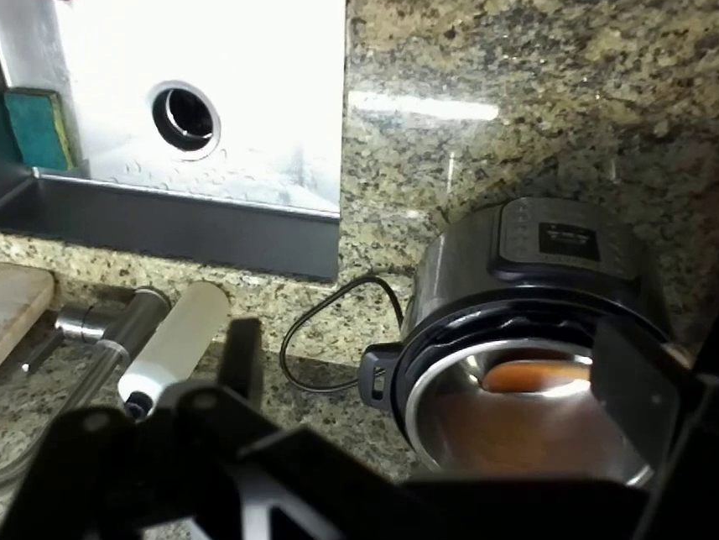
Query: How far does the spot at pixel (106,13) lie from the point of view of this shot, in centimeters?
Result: 76.4 cm
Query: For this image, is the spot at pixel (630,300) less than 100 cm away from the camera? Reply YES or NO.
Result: YES
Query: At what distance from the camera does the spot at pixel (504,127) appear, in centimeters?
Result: 58.5 cm
